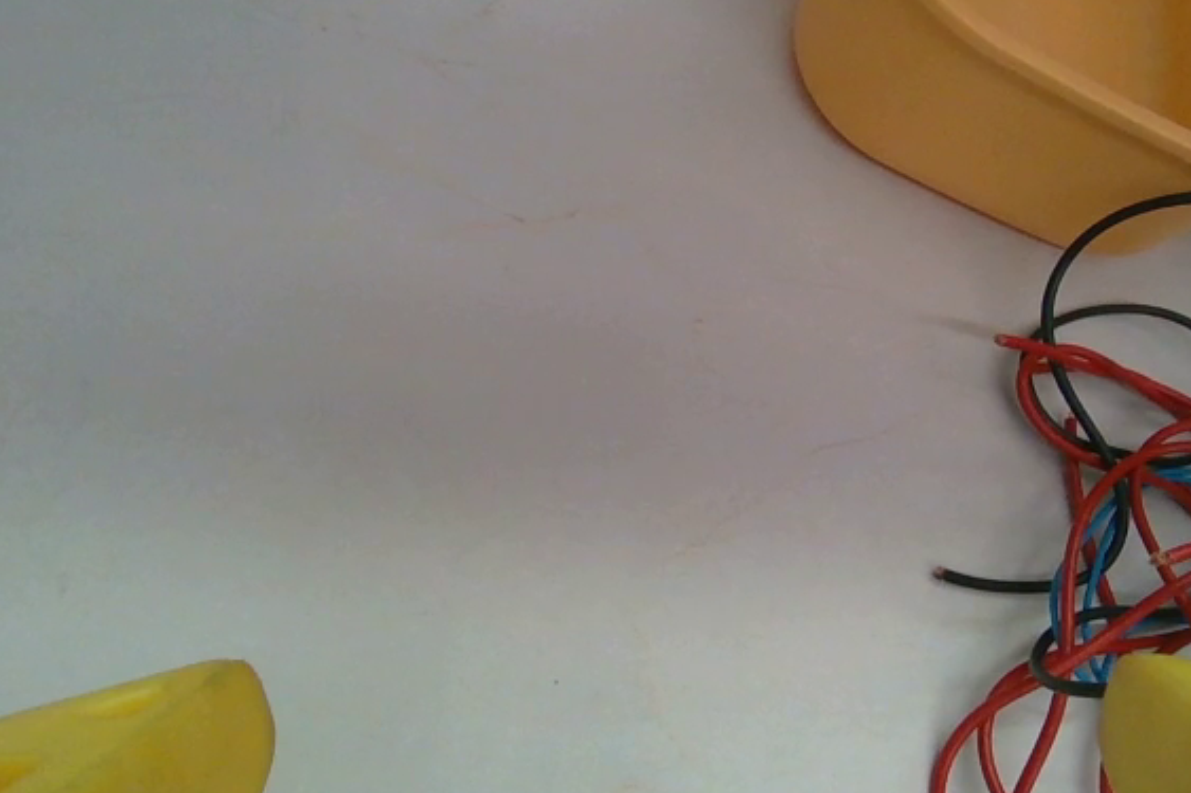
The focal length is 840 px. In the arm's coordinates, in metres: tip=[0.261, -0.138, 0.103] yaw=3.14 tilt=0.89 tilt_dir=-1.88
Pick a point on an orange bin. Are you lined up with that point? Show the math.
Orange bin: at (1187, 66)
Going straight down, the gripper lands at: (532, 715)
Error right in the picture ≈ 0.221 m
Error up in the picture ≈ 0.217 m
Picture right, in the arm's axes = (cos(yaw), sin(yaw)) = (cos(3.14), sin(3.14)) = (-1.000, 0.002)
Picture up, in the arm's axes = (-sin(yaw), cos(yaw)) = (-0.002, -1.000)
Move = error right × picture right + error up × picture up = 0.221 × (-1.000, 0.002) + 0.217 × (-0.002, -1.000) = (-0.221, -0.217) m
Goal = tip + move = (0.261, -0.138) + (-0.221, -0.217) = (0.040, -0.355) m
Length of the move = √((-0.221)² + (-0.217)²) = 0.310 m
Lined up (within 0.02 m)? 0.310 ≥ 0.02, so no
